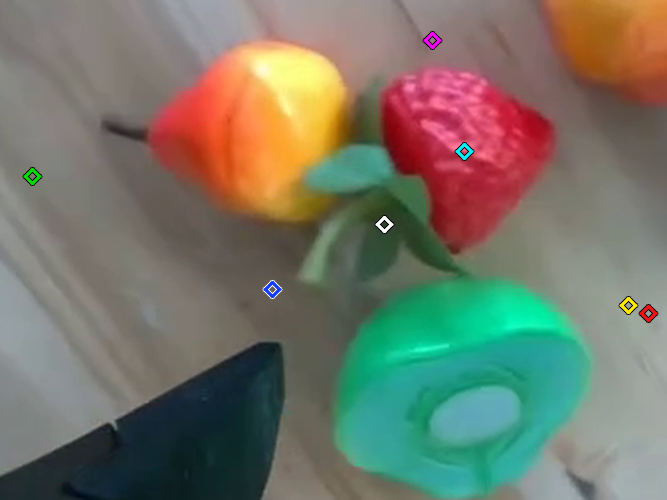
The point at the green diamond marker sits 14 centimeters from the camera.
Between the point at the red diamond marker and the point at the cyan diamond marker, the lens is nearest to the point at the cyan diamond marker.
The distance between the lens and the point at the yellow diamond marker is 13 centimeters.
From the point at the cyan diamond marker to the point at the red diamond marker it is 7 centimeters.
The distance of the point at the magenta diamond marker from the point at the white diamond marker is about 4 centimeters.
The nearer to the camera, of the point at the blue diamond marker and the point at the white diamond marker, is the point at the white diamond marker.
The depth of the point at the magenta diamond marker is 12 centimeters.
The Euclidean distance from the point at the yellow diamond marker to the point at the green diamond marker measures 13 centimeters.
